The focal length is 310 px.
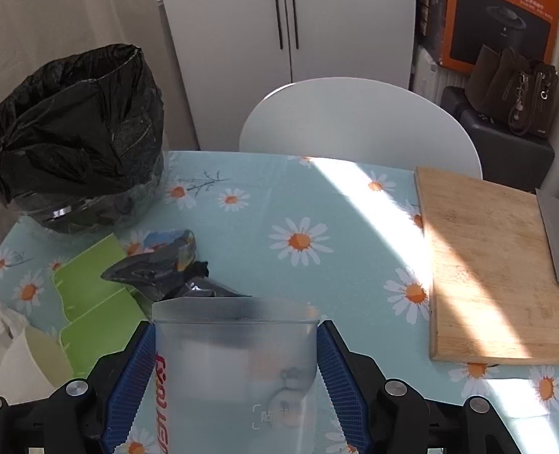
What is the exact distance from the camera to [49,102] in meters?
0.190

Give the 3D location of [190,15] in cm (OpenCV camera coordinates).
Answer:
(-32.5, -88.7, 103.7)

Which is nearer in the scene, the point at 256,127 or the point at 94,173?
the point at 94,173

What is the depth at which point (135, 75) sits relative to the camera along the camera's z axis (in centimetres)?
26.0

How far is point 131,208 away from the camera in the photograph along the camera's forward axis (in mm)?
319

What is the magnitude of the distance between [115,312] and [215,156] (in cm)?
26.8

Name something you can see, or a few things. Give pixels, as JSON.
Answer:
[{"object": "clear cup", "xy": [238, 378]}]

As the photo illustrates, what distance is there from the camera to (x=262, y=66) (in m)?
1.194

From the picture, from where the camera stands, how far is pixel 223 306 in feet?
0.328

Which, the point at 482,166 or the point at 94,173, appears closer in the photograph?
the point at 94,173

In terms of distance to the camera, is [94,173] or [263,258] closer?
[94,173]

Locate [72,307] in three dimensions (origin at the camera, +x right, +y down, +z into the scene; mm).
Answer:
(-204, 78, 251)

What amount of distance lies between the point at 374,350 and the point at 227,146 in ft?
4.759

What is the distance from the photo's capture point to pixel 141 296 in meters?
0.269

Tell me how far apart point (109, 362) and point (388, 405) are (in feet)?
0.280

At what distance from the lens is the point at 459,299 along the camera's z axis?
257 millimetres

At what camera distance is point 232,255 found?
319 millimetres

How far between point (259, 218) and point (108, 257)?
17.2 centimetres
